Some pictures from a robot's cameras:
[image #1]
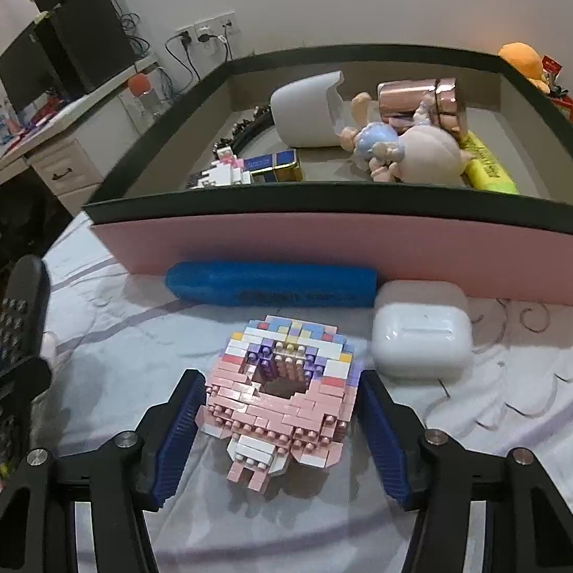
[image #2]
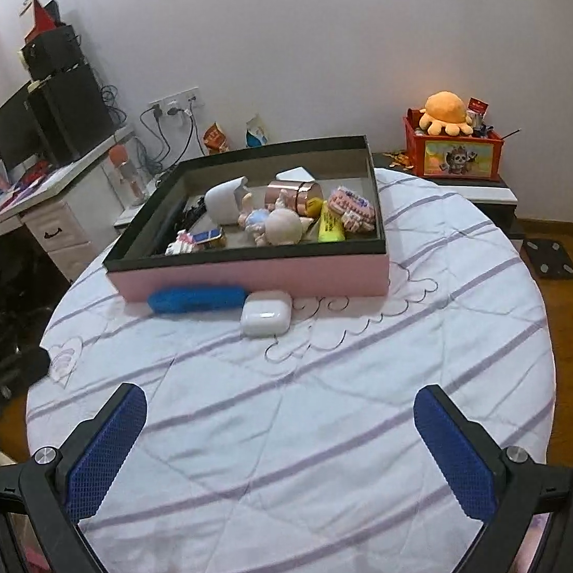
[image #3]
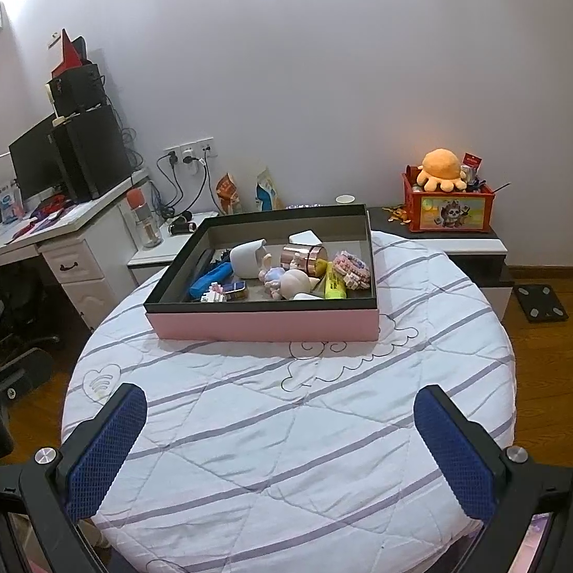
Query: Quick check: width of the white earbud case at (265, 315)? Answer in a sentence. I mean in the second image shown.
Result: That'd be about 4.2 centimetres.
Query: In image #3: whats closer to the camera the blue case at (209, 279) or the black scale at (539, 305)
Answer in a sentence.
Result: That's the blue case.
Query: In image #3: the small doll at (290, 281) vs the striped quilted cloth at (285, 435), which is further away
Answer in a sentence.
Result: That's the small doll.
